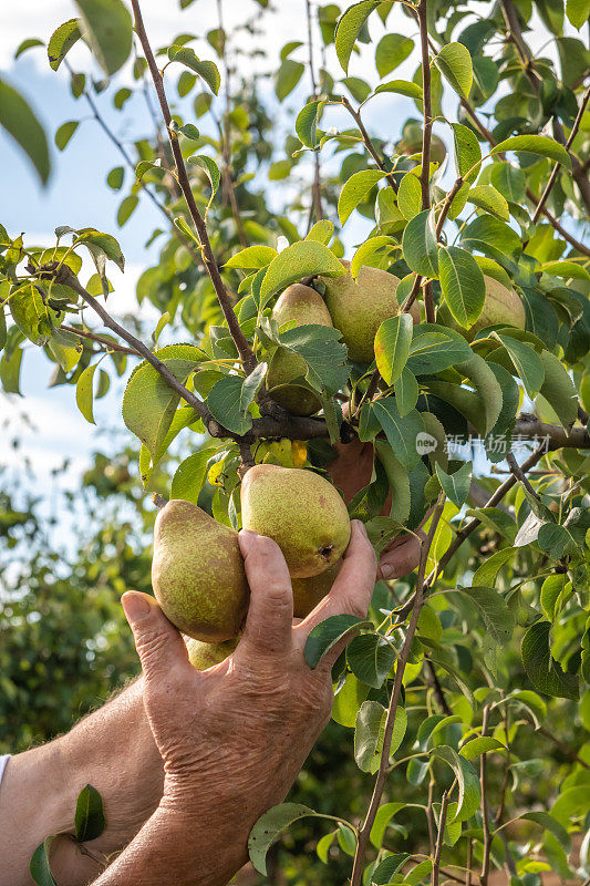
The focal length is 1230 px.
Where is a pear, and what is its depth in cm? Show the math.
Position in the image: (198, 573)
Endpoints: (174, 498), (220, 640)
Span in pixels = √((220 - 174)² + (640 - 498)²) = 149 px
Actual span ≈ 8.0 cm
Depth = focal length × actual span / span in pixels = 1230 × 8.0 / 149 = 66.0 cm
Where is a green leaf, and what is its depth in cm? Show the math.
Position in the image: (157, 394)
Endpoints: (137, 436), (182, 344)
Span in pixels = √((182 - 137)² + (436 - 344)²) = 102 px
Actual span ≈ 5.8 cm
Depth = focal length × actual span / span in pixels = 1230 × 5.8 / 102 = 69.9 cm
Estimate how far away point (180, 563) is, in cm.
65.6
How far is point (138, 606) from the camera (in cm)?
69.2
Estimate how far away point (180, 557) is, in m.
0.657
